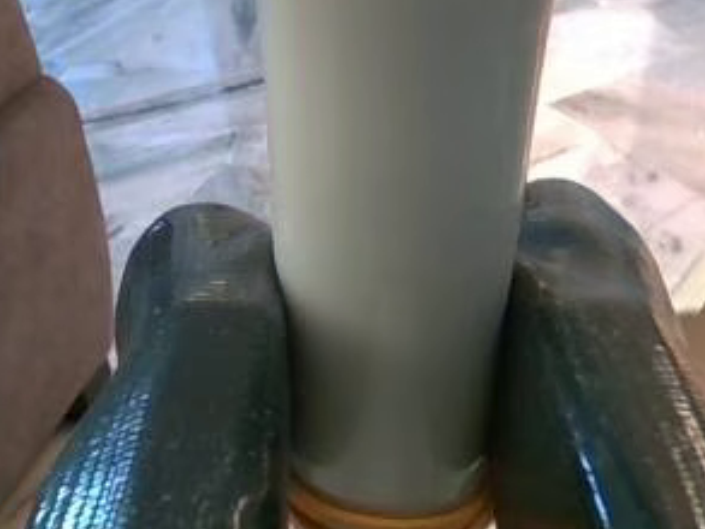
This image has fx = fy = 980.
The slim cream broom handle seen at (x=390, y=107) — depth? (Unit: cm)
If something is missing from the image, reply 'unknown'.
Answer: Looks like 6.8 centimeters.
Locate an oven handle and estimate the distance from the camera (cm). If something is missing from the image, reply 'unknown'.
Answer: unknown
